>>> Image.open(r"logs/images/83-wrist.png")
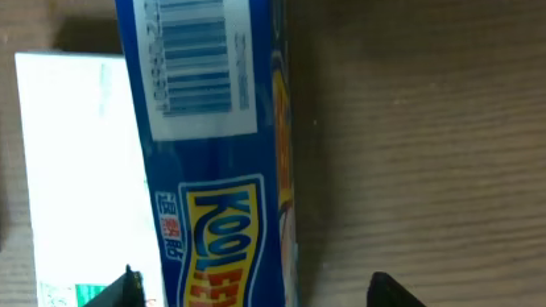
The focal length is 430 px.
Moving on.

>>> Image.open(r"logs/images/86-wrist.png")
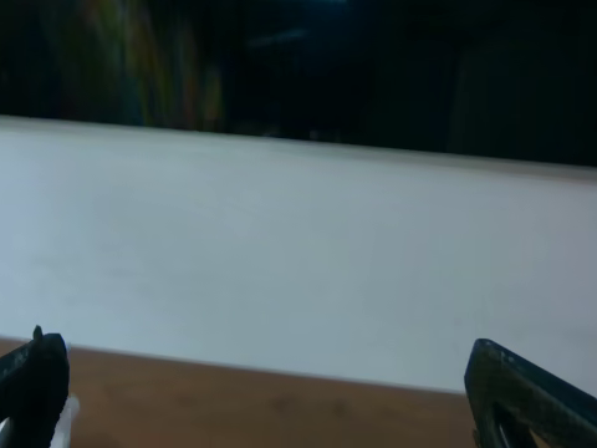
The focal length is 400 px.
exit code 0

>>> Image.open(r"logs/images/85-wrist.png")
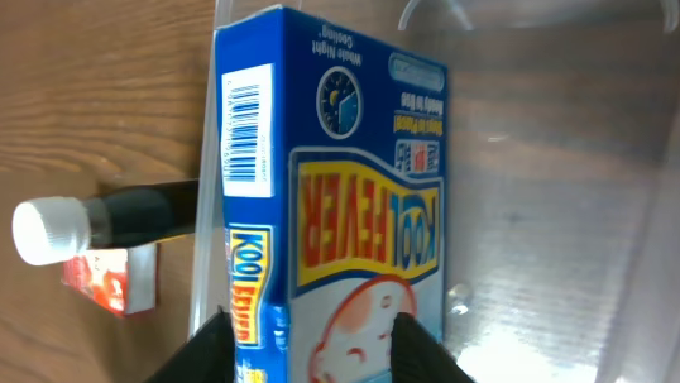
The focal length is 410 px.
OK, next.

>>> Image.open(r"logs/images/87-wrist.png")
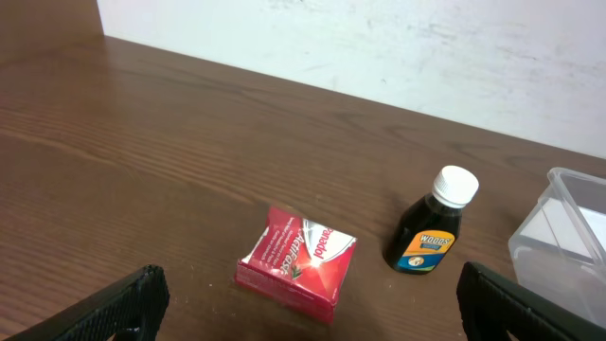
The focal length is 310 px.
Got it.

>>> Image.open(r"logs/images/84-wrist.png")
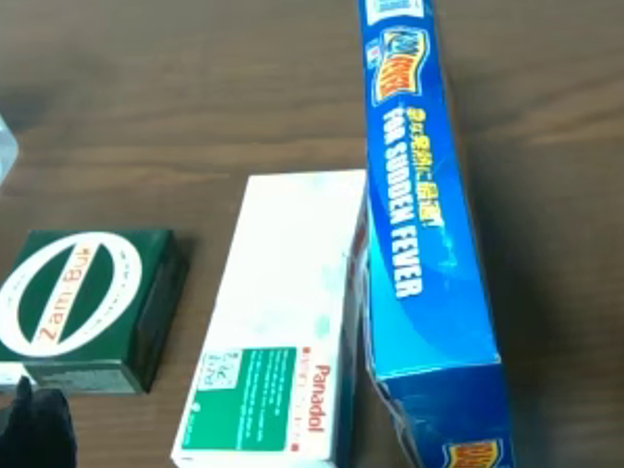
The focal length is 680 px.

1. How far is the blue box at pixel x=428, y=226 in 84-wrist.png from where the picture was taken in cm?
14.7 cm
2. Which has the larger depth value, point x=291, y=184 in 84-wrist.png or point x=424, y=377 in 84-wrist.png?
point x=291, y=184 in 84-wrist.png
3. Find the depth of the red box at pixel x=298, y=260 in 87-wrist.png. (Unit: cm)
24.7 cm
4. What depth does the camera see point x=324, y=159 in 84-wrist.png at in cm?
32.6 cm
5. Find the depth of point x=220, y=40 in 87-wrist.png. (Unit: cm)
60.5 cm
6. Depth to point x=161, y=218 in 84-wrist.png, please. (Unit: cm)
32.4 cm
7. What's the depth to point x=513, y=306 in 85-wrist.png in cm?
18.1 cm
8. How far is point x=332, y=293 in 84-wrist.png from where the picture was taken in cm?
23.7 cm
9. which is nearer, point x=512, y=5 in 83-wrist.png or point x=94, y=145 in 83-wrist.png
point x=94, y=145 in 83-wrist.png
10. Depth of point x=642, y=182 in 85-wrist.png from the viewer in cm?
15.6 cm
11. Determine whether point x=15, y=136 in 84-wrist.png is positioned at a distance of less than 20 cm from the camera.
no
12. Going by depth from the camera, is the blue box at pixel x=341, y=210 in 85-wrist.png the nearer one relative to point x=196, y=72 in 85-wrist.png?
yes
